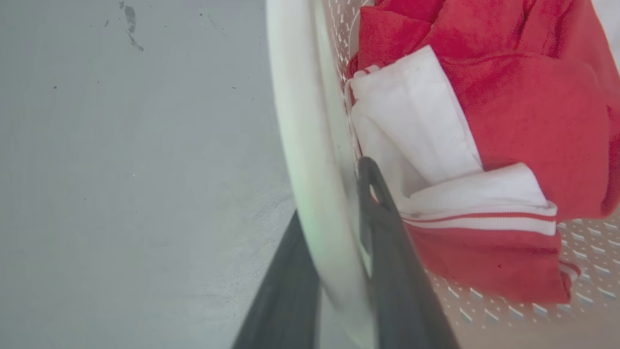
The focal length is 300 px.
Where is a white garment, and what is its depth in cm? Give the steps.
Location: (407, 119)
Edge pixels: (367, 72), (496, 229)
Apparent size = √((496 − 367)² + (229 − 72)²) = 203 px
Real size ≈ 10.4 cm
Depth = focal length × real size ÷ apparent size = 300 × 10.4 ÷ 203 = 15.4 cm
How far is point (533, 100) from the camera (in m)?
0.139
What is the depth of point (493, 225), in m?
0.145
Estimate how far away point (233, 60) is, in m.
0.253
